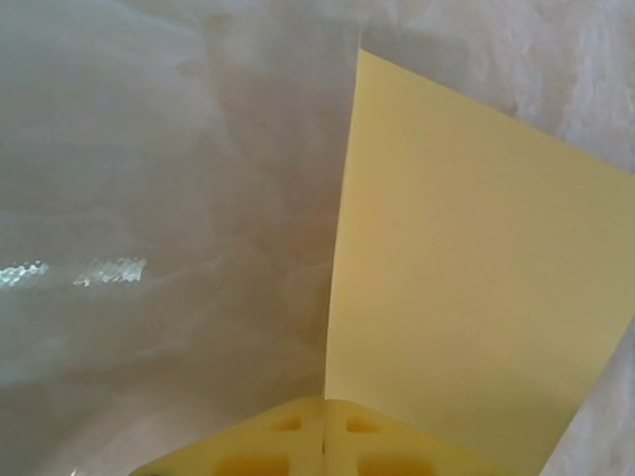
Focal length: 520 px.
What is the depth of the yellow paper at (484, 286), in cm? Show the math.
Real size ≈ 6.8 cm
Edges: (341, 221), (615, 346)
Size in pixels = sqrt((615 - 341)^2 + (346 - 221)^2) = 301 px
Depth = focal length * real size / size in pixels = 520 * 6.8 / 301 = 11.7 cm
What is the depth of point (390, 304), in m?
0.120
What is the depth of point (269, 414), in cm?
8.3
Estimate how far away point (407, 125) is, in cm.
12.1
